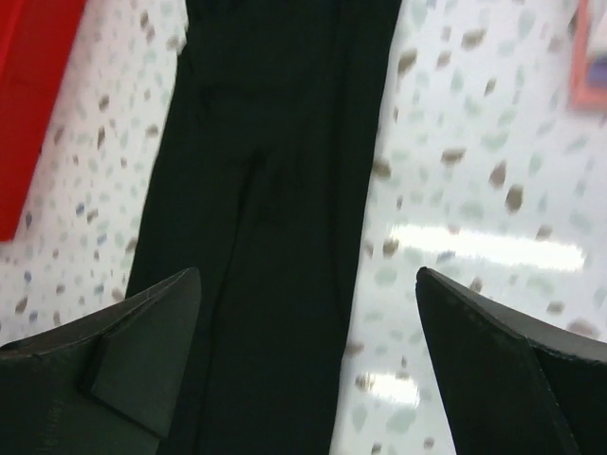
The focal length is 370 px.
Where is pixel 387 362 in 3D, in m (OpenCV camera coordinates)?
(0.065, 0.110, 0.316)

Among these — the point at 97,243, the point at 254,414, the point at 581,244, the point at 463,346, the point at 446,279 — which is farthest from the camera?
the point at 97,243

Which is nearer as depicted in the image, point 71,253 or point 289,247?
point 289,247

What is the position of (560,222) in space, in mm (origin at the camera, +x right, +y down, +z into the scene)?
(194, -9, 288)

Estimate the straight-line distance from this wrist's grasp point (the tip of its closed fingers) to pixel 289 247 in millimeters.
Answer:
190

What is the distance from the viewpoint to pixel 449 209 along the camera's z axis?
1.036 ft

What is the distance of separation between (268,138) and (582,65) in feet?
0.866

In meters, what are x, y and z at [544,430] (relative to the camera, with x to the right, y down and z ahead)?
(0.044, 0.037, 0.069)

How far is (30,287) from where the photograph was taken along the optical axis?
0.460 metres

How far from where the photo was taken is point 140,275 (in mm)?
391

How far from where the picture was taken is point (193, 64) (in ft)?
1.311

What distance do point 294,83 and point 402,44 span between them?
0.353 feet

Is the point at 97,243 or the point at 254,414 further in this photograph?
the point at 97,243

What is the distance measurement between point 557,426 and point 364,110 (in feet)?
1.024

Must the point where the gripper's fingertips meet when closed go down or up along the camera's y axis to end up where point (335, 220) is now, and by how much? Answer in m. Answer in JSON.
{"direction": "up", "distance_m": 0.029}

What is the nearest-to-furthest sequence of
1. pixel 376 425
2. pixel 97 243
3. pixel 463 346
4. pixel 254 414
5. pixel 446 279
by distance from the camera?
pixel 463 346, pixel 446 279, pixel 376 425, pixel 254 414, pixel 97 243

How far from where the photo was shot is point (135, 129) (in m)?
0.437

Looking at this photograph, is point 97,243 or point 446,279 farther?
point 97,243

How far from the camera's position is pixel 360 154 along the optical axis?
336 millimetres

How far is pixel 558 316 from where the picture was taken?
0.281 meters

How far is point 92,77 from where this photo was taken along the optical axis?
1.546 feet

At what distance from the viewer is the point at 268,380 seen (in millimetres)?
339

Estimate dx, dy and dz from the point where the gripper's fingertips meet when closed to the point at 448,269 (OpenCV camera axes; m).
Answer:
(0.115, 0.012, 0.160)

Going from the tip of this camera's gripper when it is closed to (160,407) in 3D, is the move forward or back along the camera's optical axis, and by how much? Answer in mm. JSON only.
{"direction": "back", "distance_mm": 40}

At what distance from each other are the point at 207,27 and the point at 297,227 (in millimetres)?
248

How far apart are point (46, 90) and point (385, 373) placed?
522 mm

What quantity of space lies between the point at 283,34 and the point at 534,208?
28.4cm
